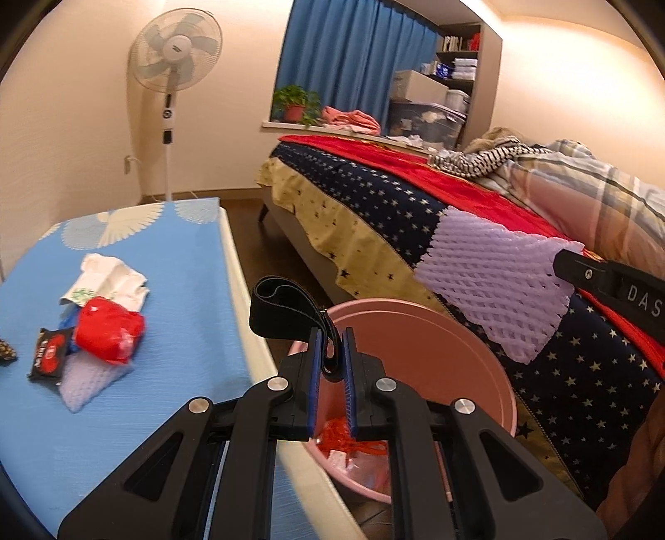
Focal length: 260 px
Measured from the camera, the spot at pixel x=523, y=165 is 20.7 inches away.
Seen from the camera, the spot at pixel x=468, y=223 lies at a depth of 7.7 inches.
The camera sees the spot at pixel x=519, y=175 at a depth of 20.9 inches.
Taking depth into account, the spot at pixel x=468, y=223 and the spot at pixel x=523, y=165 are 23.3 inches apart.
